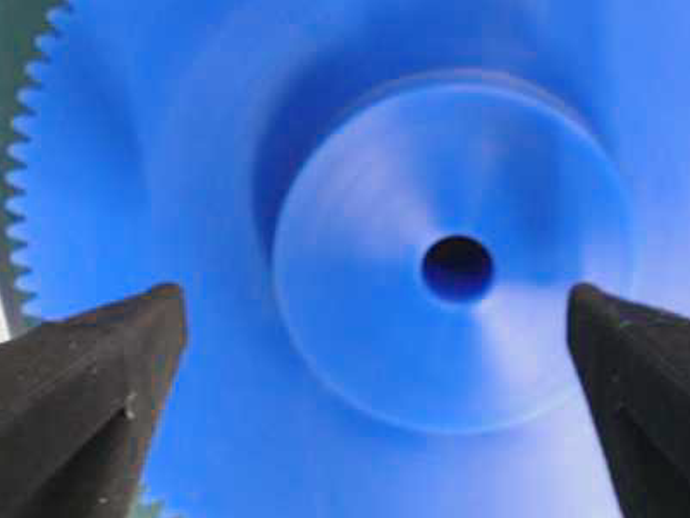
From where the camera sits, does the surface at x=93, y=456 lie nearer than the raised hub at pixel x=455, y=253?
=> Yes.
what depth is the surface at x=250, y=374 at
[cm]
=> 20.1 cm.
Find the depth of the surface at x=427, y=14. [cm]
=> 17.9 cm.
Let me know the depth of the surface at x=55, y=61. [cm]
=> 18.5 cm.
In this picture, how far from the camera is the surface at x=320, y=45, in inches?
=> 7.1 in.
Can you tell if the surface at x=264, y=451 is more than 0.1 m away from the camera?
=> Yes.
